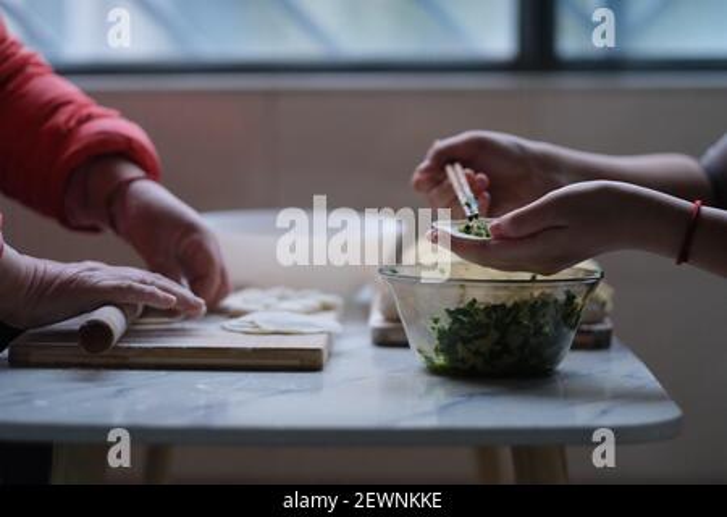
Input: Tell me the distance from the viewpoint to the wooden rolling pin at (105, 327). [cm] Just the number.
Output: 151
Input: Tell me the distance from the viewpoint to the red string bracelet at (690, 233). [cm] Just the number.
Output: 147
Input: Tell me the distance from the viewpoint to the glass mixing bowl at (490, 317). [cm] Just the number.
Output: 148
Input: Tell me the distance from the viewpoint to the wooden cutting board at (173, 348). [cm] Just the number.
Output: 154
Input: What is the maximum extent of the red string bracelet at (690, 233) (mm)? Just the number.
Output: 62
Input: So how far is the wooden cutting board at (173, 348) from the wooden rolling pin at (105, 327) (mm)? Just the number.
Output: 70
